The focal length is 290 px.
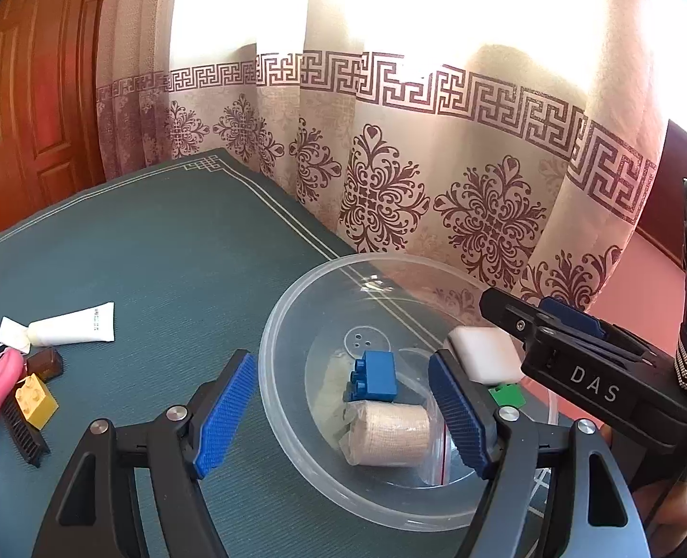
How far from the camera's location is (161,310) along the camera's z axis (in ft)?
0.72

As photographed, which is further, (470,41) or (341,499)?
(470,41)

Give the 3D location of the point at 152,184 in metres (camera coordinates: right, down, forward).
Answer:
(-0.318, -0.157, 0.395)

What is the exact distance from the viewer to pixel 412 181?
25.3cm

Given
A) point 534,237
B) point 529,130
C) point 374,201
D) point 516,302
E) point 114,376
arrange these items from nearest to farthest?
point 516,302
point 114,376
point 529,130
point 534,237
point 374,201

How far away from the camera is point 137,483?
0.377 ft

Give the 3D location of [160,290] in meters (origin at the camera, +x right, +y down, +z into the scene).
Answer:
(-0.172, 0.011, 0.237)

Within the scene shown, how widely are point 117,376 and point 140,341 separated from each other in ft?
0.12

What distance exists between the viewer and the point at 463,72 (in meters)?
0.20

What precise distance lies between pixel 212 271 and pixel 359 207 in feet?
0.53

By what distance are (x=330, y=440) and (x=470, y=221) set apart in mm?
249

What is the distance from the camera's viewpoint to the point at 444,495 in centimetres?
13.7

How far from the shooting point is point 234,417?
8.8cm

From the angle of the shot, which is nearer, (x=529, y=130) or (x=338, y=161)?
(x=529, y=130)

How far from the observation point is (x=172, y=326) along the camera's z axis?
0.21m

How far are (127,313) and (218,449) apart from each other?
210 millimetres

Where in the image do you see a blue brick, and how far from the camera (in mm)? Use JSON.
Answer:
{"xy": [374, 378], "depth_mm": 167}

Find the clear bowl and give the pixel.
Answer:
[288,417]

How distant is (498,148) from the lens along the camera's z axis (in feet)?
0.74
